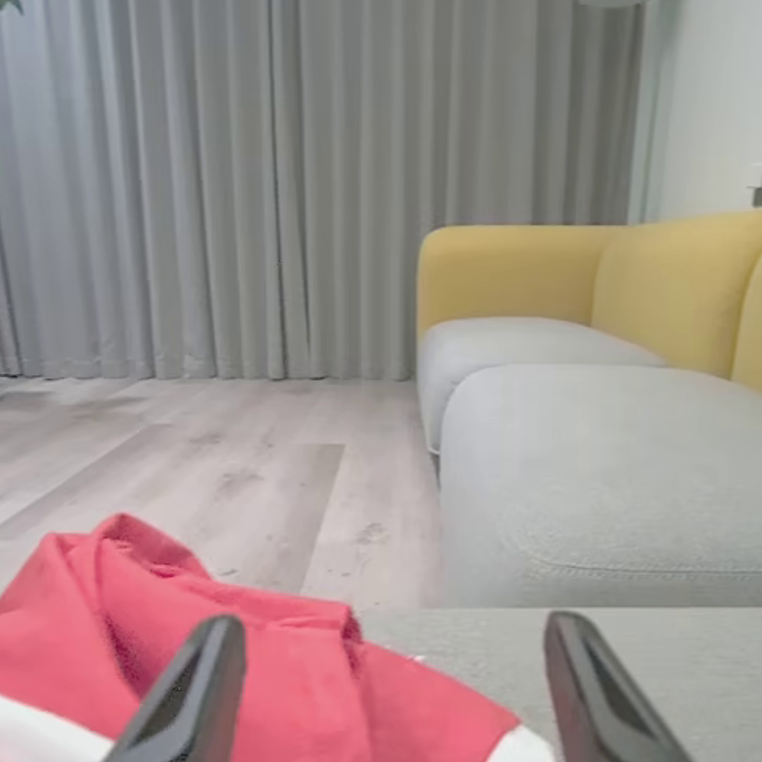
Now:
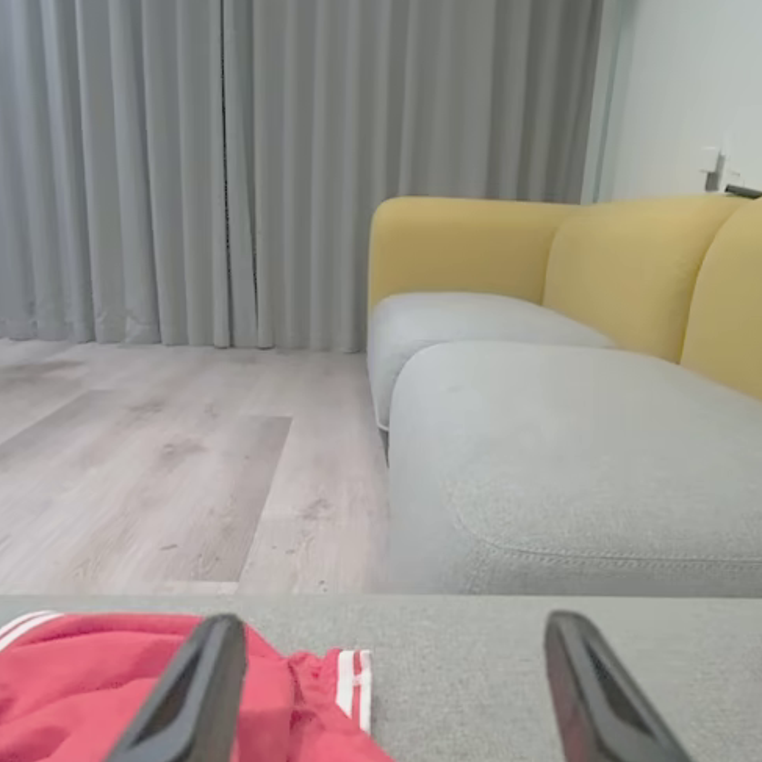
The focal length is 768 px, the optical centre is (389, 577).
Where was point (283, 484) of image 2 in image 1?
[338, 509]
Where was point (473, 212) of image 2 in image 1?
[519, 238]
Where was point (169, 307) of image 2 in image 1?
[225, 342]
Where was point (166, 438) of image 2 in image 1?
[225, 468]
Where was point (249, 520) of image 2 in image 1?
[305, 545]
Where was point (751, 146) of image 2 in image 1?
out of view
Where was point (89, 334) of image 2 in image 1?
[150, 370]
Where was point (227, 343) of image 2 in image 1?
[281, 375]
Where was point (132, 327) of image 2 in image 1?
[190, 363]
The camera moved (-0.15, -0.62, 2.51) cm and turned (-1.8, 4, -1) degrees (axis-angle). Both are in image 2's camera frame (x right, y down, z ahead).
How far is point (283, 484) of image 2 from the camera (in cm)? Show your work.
In image 1: (338, 509)
Lens distortion: small
Without the rotation = (338, 509) rotated by (1.8, -4, 1) degrees = (285, 483)
Shift in x = 285 - 283 = 2 px, too small to triangulate
Estimated depth ~ 175.6 cm
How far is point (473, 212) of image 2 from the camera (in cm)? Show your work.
In image 1: (519, 238)
Lens distortion: small
Without the rotation = (519, 238) rotated by (1.8, -4, 1) degrees = (472, 214)
Shift in y = 214 - 212 = 2 px, too small to triangulate
Estimated depth ~ 262.1 cm
